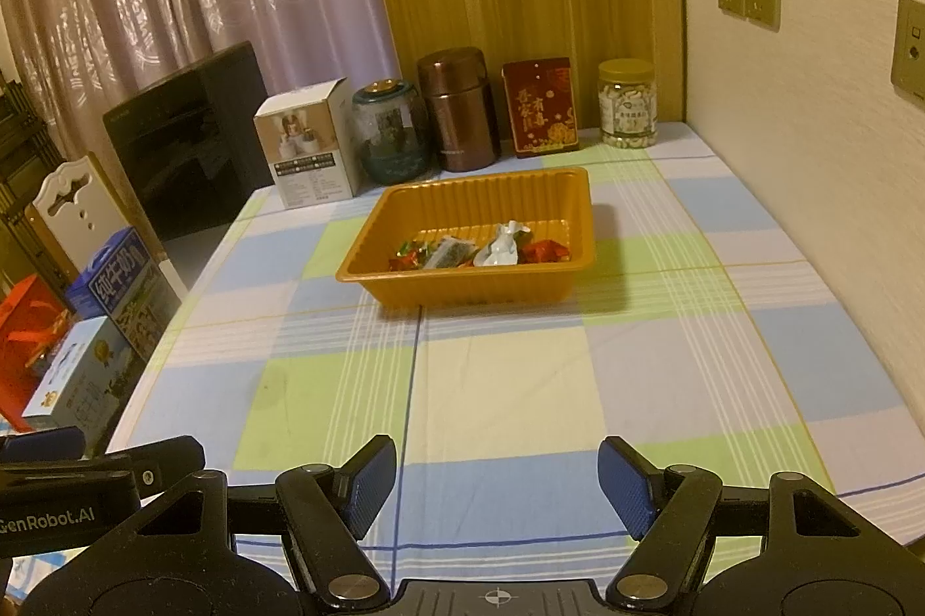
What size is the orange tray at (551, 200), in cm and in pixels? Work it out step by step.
Physical size ≈ 27.3 cm
Edge pixels: (350, 250), (593, 232)
Apparent size = sqrt((593 - 350)^2 + (250 - 232)^2) = 244 px
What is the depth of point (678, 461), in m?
0.363
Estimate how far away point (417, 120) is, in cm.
74.8
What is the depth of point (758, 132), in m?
0.579
